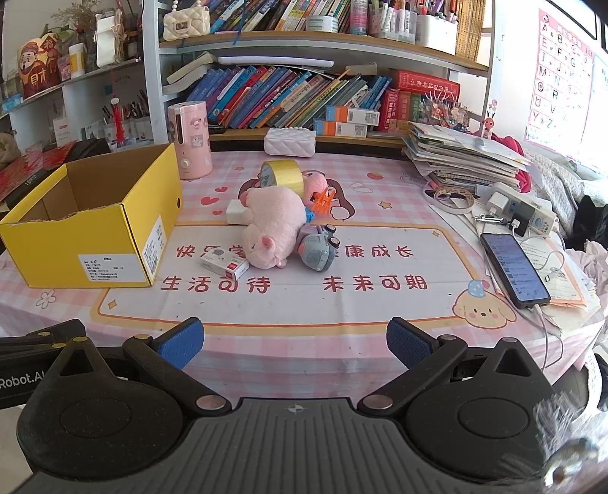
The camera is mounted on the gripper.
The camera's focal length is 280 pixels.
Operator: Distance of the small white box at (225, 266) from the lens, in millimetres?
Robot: 332mm
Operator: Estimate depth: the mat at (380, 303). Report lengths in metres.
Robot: 0.31m
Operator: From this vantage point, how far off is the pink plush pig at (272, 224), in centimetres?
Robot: 33cm
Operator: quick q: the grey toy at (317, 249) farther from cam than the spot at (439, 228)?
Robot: no
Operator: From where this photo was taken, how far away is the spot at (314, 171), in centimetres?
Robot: 61cm
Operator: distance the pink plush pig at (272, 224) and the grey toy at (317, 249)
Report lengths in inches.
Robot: 2in
